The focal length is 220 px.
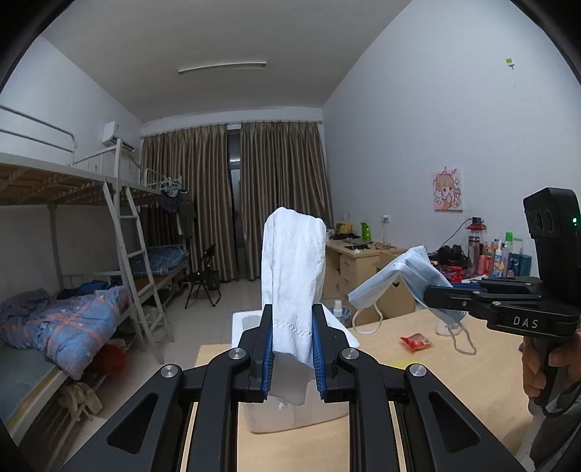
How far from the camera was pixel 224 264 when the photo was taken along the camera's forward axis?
11.952 feet

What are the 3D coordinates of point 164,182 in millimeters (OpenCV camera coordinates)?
(-1660, -910, 2470)

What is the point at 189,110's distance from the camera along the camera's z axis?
310.3cm

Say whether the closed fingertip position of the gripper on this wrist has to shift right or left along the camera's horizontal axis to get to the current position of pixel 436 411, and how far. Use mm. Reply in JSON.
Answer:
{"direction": "right", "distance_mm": 49}

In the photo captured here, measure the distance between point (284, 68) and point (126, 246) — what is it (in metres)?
3.50

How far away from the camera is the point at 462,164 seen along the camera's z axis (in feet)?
3.62

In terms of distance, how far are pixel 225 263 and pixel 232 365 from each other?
373.8 cm

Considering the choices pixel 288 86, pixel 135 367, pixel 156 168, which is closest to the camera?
pixel 135 367

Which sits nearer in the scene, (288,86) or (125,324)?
(125,324)

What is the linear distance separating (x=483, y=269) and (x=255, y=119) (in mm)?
3902

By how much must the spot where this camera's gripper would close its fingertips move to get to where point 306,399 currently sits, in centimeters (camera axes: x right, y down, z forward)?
(2.2, 17.9, 14.3)

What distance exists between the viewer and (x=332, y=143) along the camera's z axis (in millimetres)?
3400

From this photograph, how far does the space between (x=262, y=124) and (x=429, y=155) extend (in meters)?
2.94

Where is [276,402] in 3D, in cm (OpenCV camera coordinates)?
(-2.1, 21.2, 26.4)

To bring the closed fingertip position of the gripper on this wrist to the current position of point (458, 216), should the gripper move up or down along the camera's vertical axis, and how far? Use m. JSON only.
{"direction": "up", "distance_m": 0.283}

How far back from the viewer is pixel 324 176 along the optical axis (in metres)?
3.73

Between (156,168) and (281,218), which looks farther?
(156,168)

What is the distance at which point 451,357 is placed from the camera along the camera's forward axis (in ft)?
1.30

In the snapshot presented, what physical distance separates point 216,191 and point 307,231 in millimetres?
3682

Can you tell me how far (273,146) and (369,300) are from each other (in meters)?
3.81

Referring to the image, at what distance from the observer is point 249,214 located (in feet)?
11.77

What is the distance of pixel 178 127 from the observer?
3179 mm

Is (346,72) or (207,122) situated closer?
(346,72)

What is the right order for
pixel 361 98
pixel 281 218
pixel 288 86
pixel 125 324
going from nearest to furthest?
pixel 281 218
pixel 125 324
pixel 361 98
pixel 288 86

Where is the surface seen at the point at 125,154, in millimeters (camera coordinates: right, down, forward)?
(-2699, -1580, 2632)

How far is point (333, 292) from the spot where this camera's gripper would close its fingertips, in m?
2.60

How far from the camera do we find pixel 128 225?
113.13 inches
